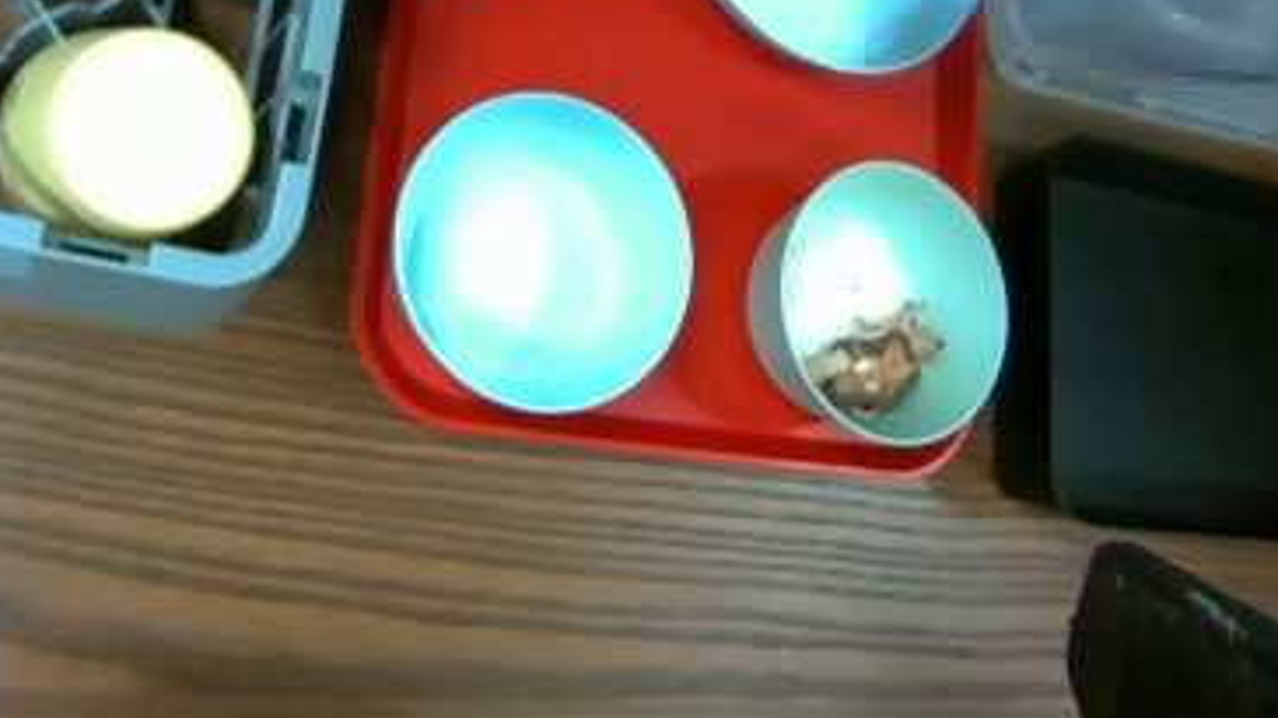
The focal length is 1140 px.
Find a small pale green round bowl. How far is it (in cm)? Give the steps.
Pixel: (884, 243)
Edge pixels: (791, 213), (981, 404)
Apparent size = √((981 - 791)² + (404 - 213)²) = 269 px
Real size ≈ 11.5 cm
Depth = focal length · real size / apparent size = 1140 · 11.5 / 269 = 48.7 cm
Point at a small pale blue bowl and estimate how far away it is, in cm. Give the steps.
Pixel: (540, 243)
Edge pixels: (449, 127), (638, 379)
Apparent size = √((638 - 449)² + (379 - 127)²) = 315 px
Real size ≈ 11.8 cm
Depth = focal length · real size / apparent size = 1140 · 11.8 / 315 = 42.7 cm
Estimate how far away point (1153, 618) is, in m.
0.08
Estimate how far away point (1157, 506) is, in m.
0.57
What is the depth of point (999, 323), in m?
0.50
